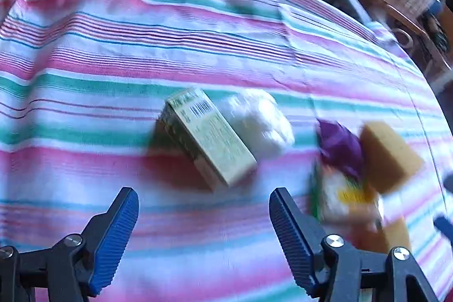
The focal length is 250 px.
Prompt: Is the list [the soft white wad seen at [262, 121], the spongy yellow block seen at [391, 157]] already sorted by image x from smallest to largest, with x growing rightward?
Response: Yes

Prompt: If the crinkly purple wrapper seen at [338, 146] were shoved to the right across the picture, would it head toward the edge or the middle?
Response: The edge

Prompt: Sweeping the spongy yellow block seen at [391, 157] closer to the soft white wad seen at [262, 121]: fingers go on which side of the spongy yellow block seen at [391, 157], right or left, in the camera view?
Response: Right

Prompt: To protect a centred gripper from the crinkly purple wrapper seen at [338, 146], on which side should a bumper pad go, left or right?
Response: Right

